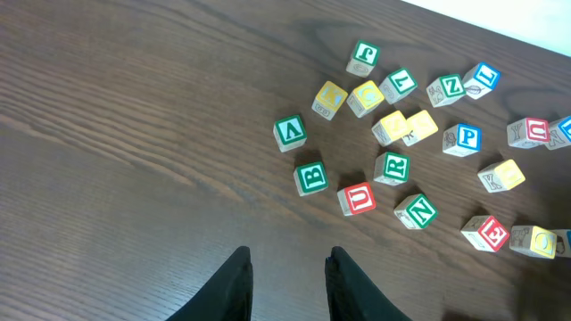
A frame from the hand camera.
I need to move sideways to line up with the cube seen at [484, 232], and the move is 22 cm to the right.
To center on the wooden block seen at [532, 240], the arm must translate right.
